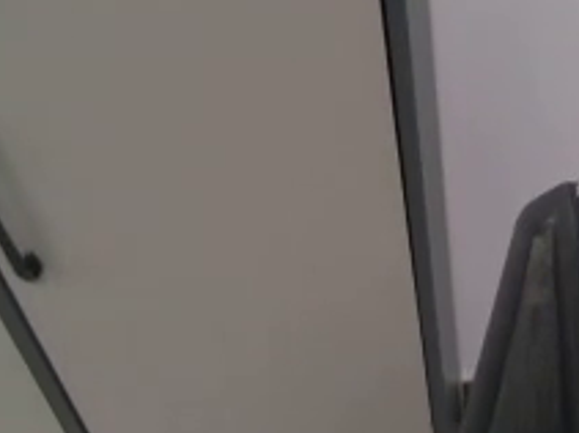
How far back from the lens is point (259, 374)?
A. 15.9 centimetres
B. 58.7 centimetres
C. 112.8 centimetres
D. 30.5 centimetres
B
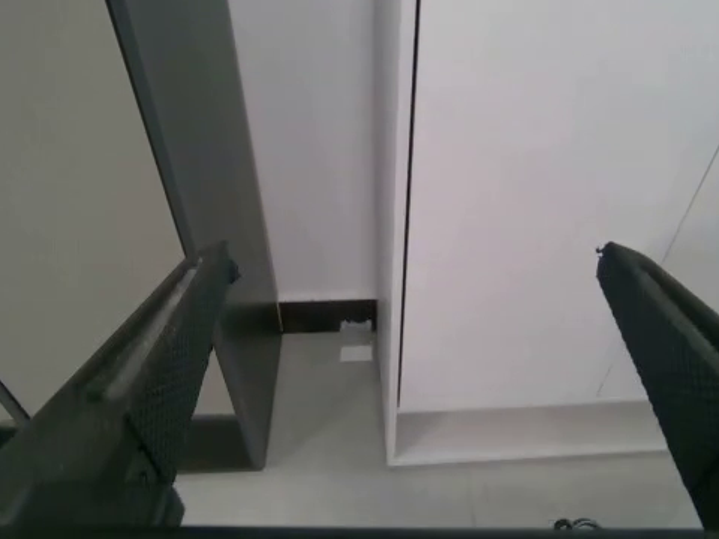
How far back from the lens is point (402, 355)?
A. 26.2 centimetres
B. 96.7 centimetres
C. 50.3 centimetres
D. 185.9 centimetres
C
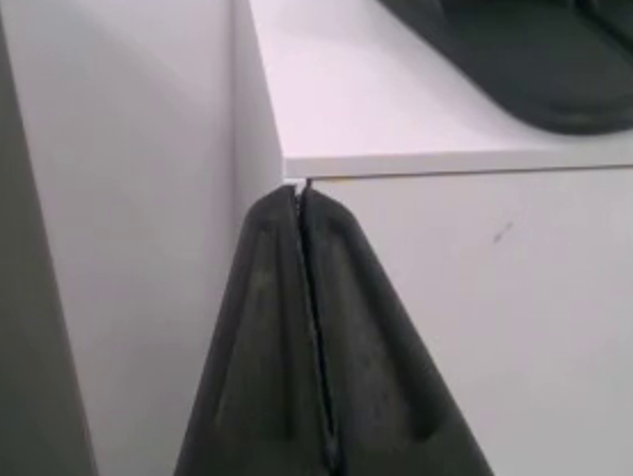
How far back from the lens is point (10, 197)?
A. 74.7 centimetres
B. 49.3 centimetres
B
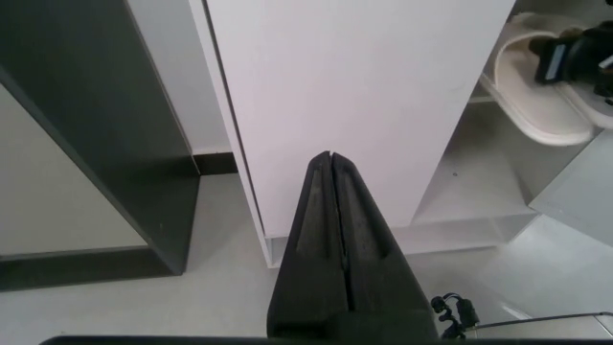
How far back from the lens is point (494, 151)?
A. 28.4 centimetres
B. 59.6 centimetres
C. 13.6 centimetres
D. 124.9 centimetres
B
